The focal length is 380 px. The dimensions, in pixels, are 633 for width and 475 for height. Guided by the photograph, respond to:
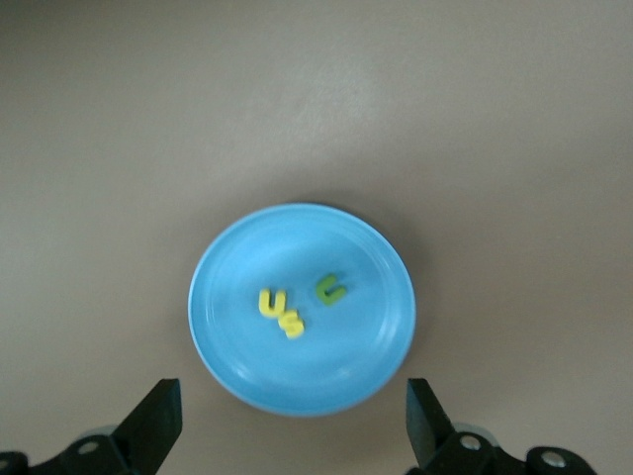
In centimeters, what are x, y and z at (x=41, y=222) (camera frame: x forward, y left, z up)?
(33.4, 24.5, 1.7)

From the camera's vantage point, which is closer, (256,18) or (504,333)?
(256,18)

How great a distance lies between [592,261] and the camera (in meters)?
0.350

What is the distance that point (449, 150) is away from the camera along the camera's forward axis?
32.5 centimetres

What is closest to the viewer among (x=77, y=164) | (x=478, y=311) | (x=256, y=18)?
(x=256, y=18)

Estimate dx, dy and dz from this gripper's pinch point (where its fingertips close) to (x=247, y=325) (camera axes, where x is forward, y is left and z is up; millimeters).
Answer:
(185, 55, -14)

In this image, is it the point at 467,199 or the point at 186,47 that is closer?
the point at 186,47

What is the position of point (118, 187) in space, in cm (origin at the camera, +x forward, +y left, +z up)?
(32.9, 17.4, 4.7)

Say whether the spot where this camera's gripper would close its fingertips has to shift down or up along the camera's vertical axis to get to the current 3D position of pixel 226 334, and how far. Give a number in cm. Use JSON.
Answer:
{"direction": "down", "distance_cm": 2.2}

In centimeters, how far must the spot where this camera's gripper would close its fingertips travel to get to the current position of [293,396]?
21.1

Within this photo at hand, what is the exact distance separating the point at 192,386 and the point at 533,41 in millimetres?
429

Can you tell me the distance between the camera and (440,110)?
0.318 metres

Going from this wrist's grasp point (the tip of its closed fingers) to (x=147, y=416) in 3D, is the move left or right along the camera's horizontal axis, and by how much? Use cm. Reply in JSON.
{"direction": "left", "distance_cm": 4.4}

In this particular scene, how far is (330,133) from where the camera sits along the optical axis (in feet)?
1.053

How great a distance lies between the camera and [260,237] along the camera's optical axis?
329mm

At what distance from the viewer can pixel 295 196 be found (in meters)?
0.333

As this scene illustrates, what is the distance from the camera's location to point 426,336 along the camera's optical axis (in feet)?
1.194

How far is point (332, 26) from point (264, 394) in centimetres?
32.3

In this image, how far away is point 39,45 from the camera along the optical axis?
0.303m

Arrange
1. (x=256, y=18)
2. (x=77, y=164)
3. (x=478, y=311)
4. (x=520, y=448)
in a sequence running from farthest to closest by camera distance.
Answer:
(x=520, y=448) → (x=478, y=311) → (x=77, y=164) → (x=256, y=18)

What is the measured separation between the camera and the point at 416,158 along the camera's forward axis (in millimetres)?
327

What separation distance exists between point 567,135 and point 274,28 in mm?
260

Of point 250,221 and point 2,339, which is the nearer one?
point 250,221

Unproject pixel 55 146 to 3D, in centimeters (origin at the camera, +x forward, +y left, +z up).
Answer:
(32.0, 22.2, 8.0)

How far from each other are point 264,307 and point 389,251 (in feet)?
0.394

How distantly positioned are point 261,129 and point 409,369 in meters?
0.262

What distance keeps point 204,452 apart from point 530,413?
13.16 inches
